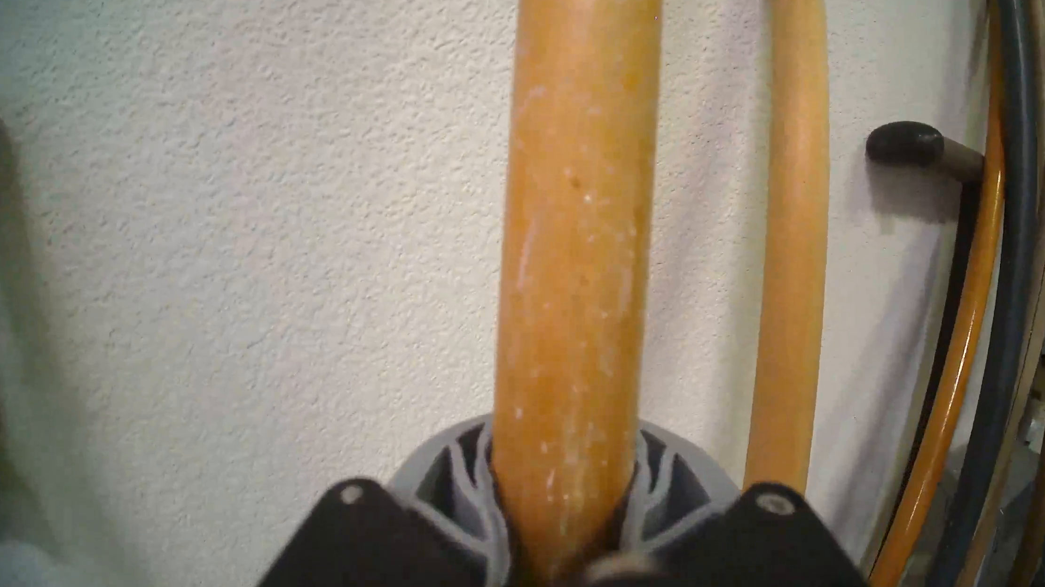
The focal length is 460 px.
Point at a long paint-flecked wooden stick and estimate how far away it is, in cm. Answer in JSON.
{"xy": [799, 168], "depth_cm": 21.7}
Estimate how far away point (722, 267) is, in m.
0.30
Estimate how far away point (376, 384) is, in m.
0.22
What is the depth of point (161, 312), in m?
0.17
